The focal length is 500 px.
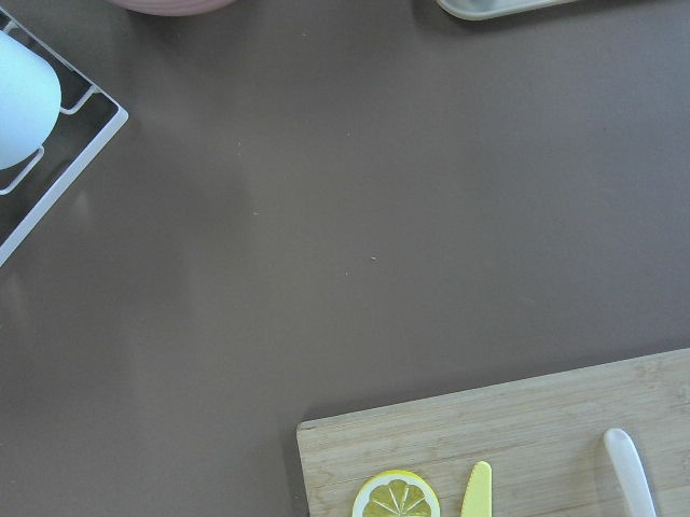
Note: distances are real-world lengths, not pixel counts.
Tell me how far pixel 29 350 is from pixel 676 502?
456 mm

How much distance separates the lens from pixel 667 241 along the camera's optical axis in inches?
14.44

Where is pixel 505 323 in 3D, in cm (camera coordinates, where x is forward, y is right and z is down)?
(36.0, 11.4, 4.5)

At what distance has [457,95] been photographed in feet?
1.22

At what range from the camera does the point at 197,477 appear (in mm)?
346

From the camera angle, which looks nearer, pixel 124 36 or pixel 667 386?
pixel 667 386

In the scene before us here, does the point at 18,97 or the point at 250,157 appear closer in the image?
the point at 18,97

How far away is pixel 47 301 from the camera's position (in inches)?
13.97

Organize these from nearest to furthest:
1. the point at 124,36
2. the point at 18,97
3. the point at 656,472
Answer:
the point at 18,97 → the point at 656,472 → the point at 124,36

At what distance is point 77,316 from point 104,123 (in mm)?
140

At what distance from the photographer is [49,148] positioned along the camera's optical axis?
0.36 meters

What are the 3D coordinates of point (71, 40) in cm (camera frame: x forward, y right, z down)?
(37.1, -20.3, -16.5)

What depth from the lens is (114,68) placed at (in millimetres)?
370

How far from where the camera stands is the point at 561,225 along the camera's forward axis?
0.37 metres

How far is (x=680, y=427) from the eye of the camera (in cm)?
33.9

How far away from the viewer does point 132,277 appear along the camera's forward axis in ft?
1.17

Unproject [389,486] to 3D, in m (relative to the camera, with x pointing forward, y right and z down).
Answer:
(0.329, 0.029, 0.148)

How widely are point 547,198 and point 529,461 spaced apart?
18.5 centimetres

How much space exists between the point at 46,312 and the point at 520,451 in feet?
1.12

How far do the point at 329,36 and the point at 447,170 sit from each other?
13.4 centimetres

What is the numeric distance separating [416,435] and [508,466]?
2.54 inches

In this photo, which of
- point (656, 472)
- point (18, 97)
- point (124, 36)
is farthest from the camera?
point (124, 36)
